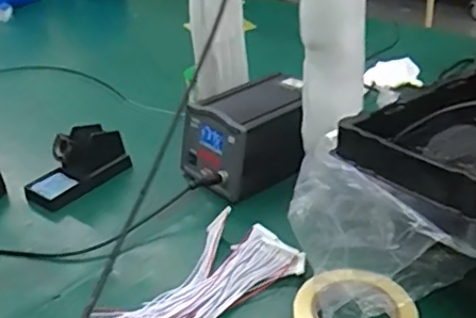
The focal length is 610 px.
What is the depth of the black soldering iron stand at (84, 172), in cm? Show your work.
Opposite edges: (24, 192), (121, 135)
Actual span ≈ 16.8 cm
Span in the image = √((121 - 24)² + (192 - 135)²) = 113 px
Depth = focal length × actual span / span in the image = 610 × 16.8 / 113 = 90.7 cm
